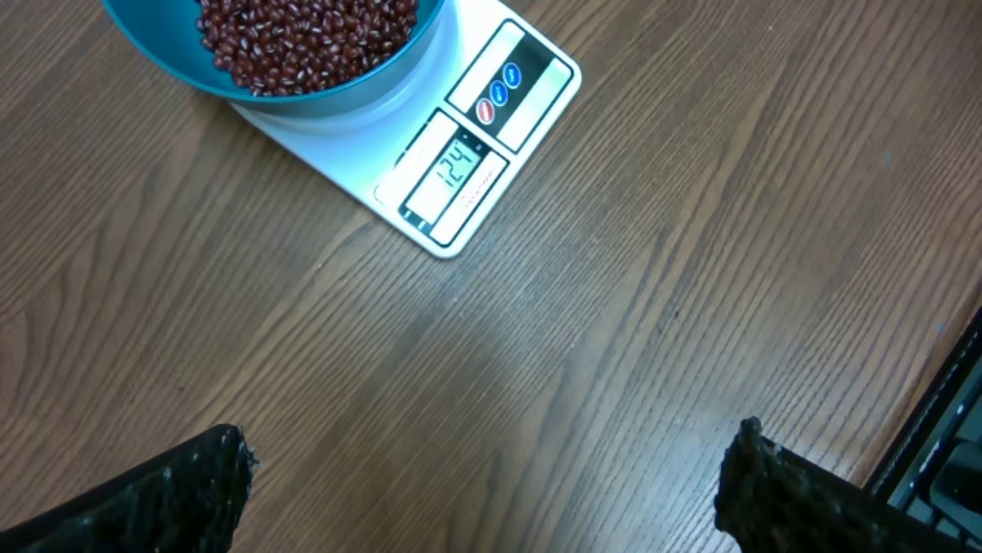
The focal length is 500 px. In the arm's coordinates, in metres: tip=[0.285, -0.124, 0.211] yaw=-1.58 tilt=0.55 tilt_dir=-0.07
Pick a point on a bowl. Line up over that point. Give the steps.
Bowl: pixel (169, 63)
Where the gripper would land: (477, 364)
Gap right in the picture: about -0.141 m
Gap up in the picture: about 0.139 m
Picture right, in the arm's axes = (cos(yaw), sin(yaw)) = (cos(-1.58), sin(-1.58)) = (-0.009, -1.000)
Picture up, in the arm's axes = (-sin(yaw), cos(yaw)) = (1.000, -0.009)
Move = gap right * picture right + gap up * picture up = -0.141 * (-0.009, -1.000) + 0.139 * (1.000, -0.009) = (0.140, 0.140) m
Target = tip + move = (0.285, -0.124) + (0.140, 0.140) = (0.425, 0.016) m
Length of the move = sqrt(0.140^2 + 0.140^2) = 0.198 m
Lined up before the move (within 0.02 m)? 0.198 >= 0.02, so no
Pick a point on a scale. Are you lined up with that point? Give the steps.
Scale: pixel (459, 168)
Where the gripper would land: (477, 364)
Gap right in the picture: about -0.013 m
Gap up in the picture: about 0.119 m
Picture right, in the arm's axes = (cos(yaw), sin(yaw)) = (cos(-1.58), sin(-1.58)) = (-0.009, -1.000)
Picture up, in the arm's axes = (-sin(yaw), cos(yaw)) = (1.000, -0.009)
Move = gap right * picture right + gap up * picture up = -0.013 * (-0.009, -1.000) + 0.119 * (1.000, -0.009) = (0.119, 0.012) m
Target = tip + move = (0.285, -0.124) + (0.119, 0.012) = (0.404, -0.112) m
Length of the move = sqrt(0.119^2 + 0.012^2) = 0.120 m
Lined up (within 0.02 m)? 0.120 >= 0.02, so no
